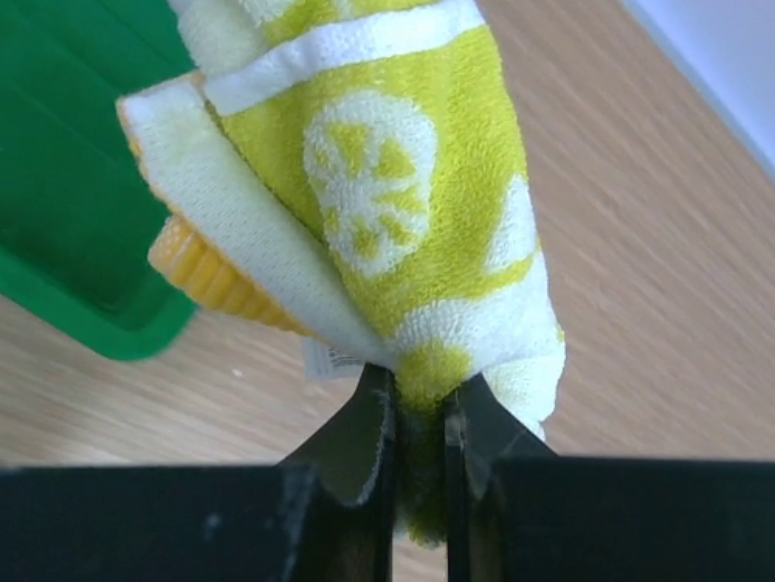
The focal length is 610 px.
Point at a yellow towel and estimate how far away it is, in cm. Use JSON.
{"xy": [338, 165], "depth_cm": 10.4}
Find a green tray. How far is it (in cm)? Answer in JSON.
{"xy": [59, 17], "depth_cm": 27.1}
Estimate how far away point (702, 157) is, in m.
0.553
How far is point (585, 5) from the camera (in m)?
0.473
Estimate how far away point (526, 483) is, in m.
0.035
